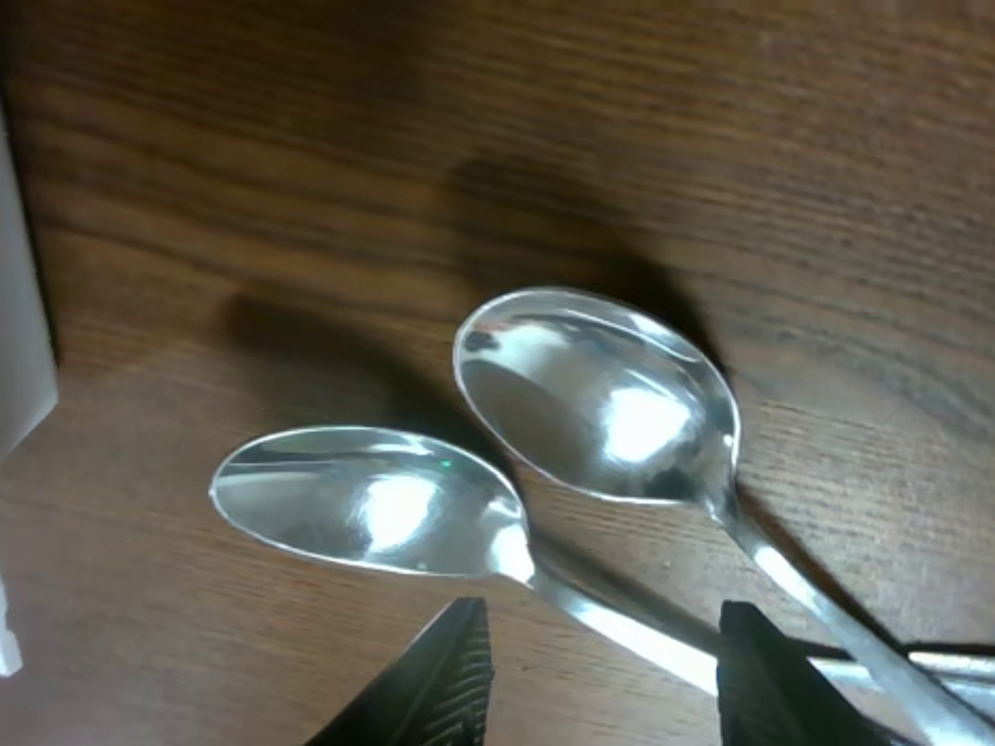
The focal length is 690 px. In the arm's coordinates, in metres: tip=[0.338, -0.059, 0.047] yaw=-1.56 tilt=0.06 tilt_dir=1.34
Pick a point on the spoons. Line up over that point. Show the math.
Spoons: pixel (602, 415)
Going straight down, the gripper lands at: (611, 449)
Error right in the picture ≈ -0.002 m
Error up in the picture ≈ 0.008 m
Picture right, in the arm's axes = (cos(yaw), sin(yaw)) = (cos(-1.56), sin(-1.56)) = (0.011, -1.000)
Picture up, in the arm's axes = (-sin(yaw), cos(yaw)) = (1.000, 0.011)
Move = error right × picture right + error up × picture up = -0.002 × (0.011, -1.000) + 0.008 × (1.000, 0.011) = (0.008, 0.002) m
New position = tip + move = (0.338, -0.059) + (0.008, 0.002) = (0.346, -0.057) m
Distance to move = √(0.008² + 0.002²) = 0.008 m
Lined up before moving (within 0.02 m)? 0.008 < 0.02, so yes
